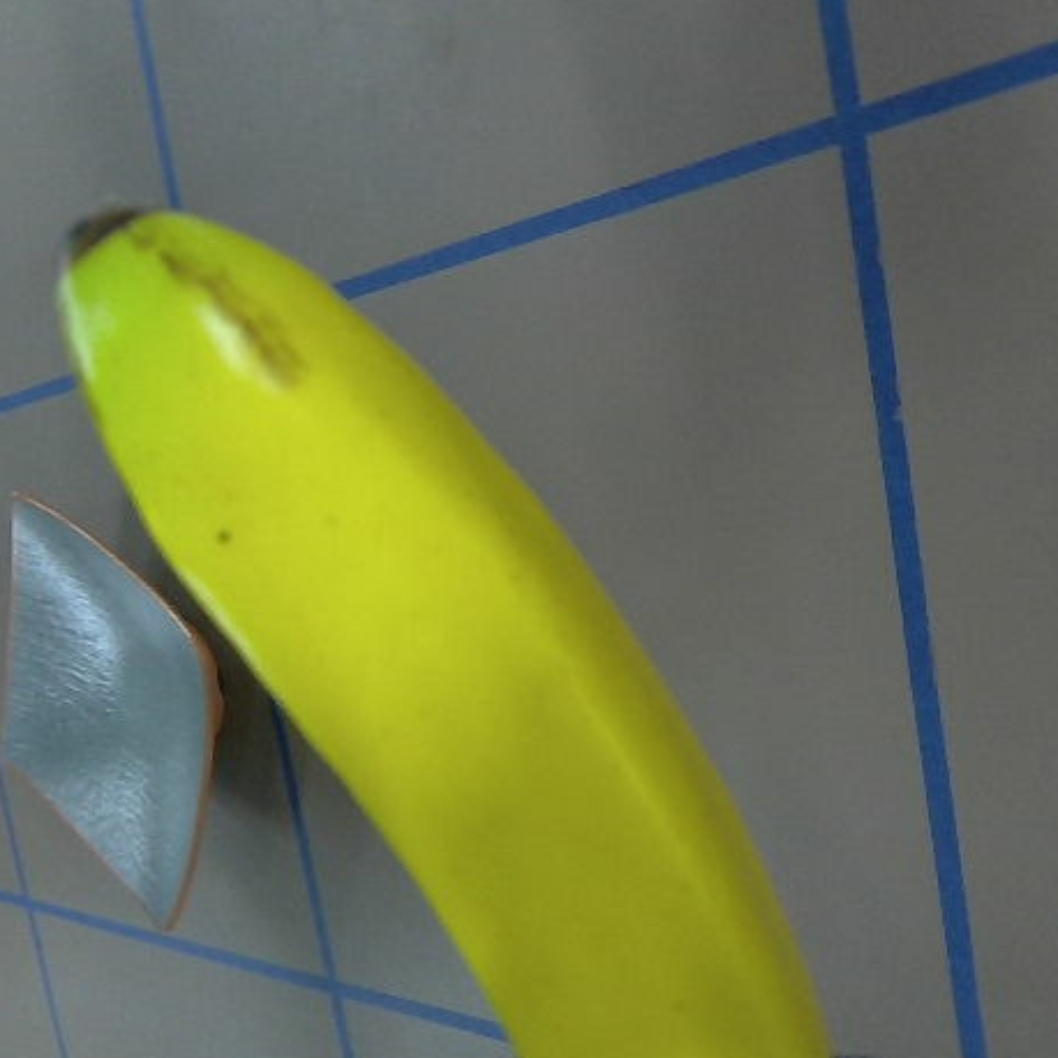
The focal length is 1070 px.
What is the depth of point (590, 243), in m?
0.406
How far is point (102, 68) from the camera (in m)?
0.528
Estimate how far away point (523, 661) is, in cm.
11.1
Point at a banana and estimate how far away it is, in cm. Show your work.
Pixel: (345, 525)
Endpoints: (318, 752), (588, 566)
Apparent span = √((588 - 318)² + (752 - 566)²) = 328 px
Real span ≈ 3.6 cm
Distance from the camera = focal length · real span / apparent span = 1070 · 3.6 / 328 = 11.7 cm
